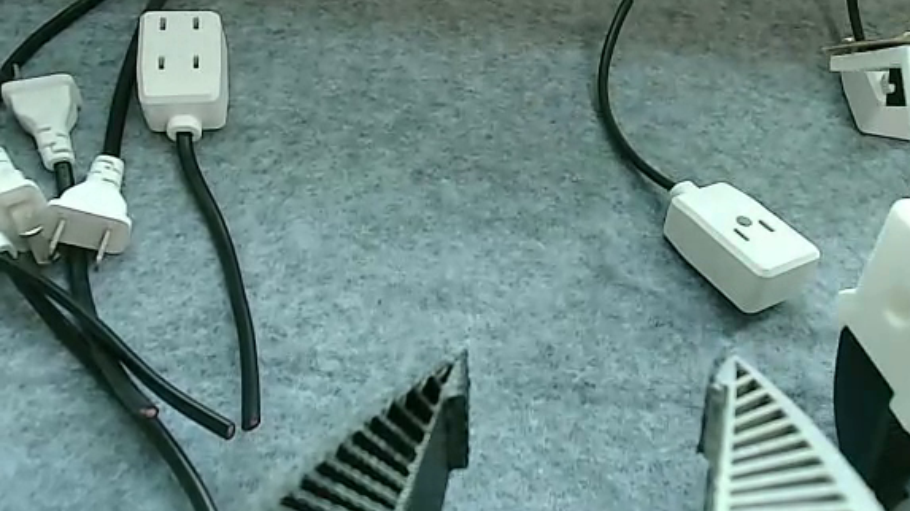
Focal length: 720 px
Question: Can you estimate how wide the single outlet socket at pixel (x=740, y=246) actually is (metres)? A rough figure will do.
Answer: around 0.03 m

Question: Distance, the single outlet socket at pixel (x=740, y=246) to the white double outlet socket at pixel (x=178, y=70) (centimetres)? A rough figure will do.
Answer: around 21 cm

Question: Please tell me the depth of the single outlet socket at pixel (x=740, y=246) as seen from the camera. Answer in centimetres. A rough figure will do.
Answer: around 24 cm

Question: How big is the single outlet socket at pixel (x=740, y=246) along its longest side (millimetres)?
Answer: around 56 mm

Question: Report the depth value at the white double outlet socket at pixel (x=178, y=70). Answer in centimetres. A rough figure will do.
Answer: around 26 cm

